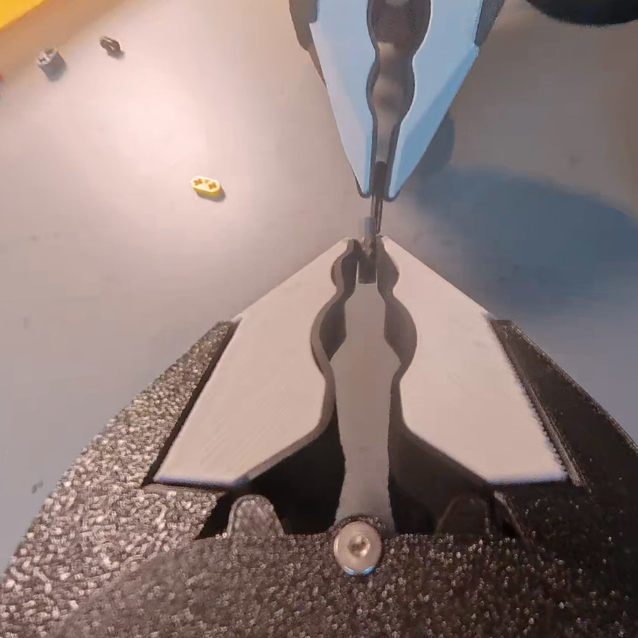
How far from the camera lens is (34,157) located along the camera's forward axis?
0.783ft

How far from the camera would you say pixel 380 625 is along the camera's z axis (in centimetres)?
4.8

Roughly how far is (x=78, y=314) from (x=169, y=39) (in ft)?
0.619

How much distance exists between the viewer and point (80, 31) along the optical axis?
0.907 feet

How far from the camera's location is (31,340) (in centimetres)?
19.8

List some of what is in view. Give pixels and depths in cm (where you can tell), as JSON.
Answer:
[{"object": "grey bench", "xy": [101, 272], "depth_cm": 20.7}, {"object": "short black bush", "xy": [365, 265]}]

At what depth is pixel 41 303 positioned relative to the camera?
0.204 m

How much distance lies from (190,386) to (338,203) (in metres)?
0.143

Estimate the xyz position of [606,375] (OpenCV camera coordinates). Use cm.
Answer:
(11.7, 2.2, 15.6)

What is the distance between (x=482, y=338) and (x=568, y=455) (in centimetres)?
3.0

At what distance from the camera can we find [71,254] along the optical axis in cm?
21.2

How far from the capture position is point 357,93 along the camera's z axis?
147 mm

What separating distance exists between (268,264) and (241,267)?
1.2cm

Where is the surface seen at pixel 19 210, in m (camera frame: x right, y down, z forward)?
(-0.148, -0.057, 0.226)

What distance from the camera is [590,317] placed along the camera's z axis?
0.165 m
